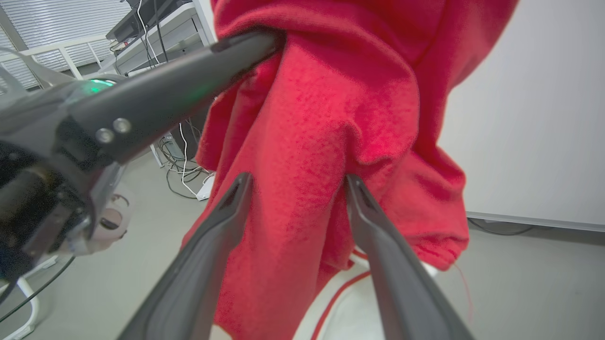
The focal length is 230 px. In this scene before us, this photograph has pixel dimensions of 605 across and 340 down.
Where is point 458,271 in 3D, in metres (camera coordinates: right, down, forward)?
(0.375, 0.245, 0.536)

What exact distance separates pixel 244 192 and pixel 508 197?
649 mm

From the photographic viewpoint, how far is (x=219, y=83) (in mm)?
84

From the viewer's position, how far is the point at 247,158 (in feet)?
0.369

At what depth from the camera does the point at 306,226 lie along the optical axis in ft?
0.339

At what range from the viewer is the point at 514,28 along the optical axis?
359mm

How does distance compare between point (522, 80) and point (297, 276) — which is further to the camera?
point (522, 80)

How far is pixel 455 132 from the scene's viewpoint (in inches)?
19.38

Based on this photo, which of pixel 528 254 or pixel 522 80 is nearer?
pixel 522 80

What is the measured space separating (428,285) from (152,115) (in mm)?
100

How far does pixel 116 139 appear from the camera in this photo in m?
0.075

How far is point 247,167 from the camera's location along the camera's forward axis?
11.3cm

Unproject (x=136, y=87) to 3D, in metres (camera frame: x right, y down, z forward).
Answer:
(-0.053, -0.026, 0.074)

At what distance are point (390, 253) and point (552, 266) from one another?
702mm

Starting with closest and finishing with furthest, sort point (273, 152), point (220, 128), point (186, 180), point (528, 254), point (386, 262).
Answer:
point (386, 262)
point (273, 152)
point (220, 128)
point (528, 254)
point (186, 180)

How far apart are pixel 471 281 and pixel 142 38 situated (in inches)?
53.52

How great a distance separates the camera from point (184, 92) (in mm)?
79

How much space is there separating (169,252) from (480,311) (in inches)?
40.05

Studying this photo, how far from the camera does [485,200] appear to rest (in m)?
0.539

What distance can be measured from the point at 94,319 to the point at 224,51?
0.987 metres

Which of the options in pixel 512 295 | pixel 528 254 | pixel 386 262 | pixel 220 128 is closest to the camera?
pixel 386 262

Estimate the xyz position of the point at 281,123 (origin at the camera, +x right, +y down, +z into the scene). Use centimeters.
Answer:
(-0.8, -1.9, 9.4)

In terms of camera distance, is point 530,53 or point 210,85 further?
point 530,53
